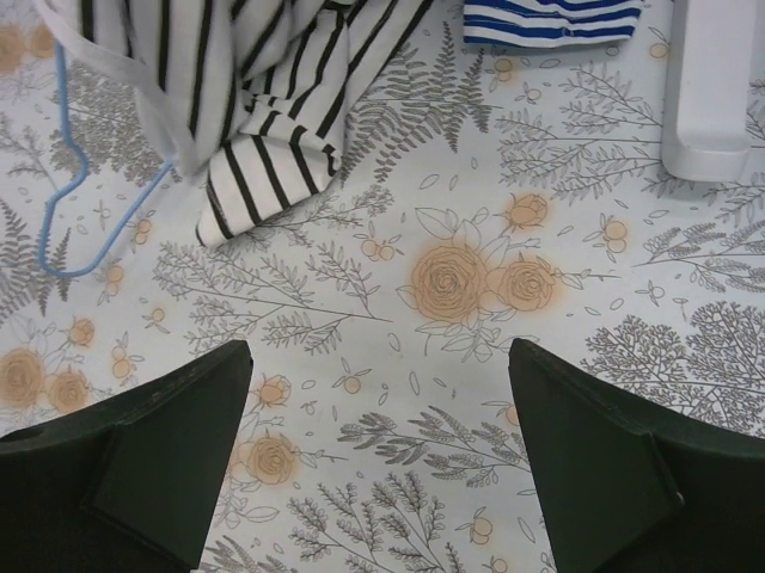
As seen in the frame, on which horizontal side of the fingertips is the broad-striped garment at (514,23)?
right
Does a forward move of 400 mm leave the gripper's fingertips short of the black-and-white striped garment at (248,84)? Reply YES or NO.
NO
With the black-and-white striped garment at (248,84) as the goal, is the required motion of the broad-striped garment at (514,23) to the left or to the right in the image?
left
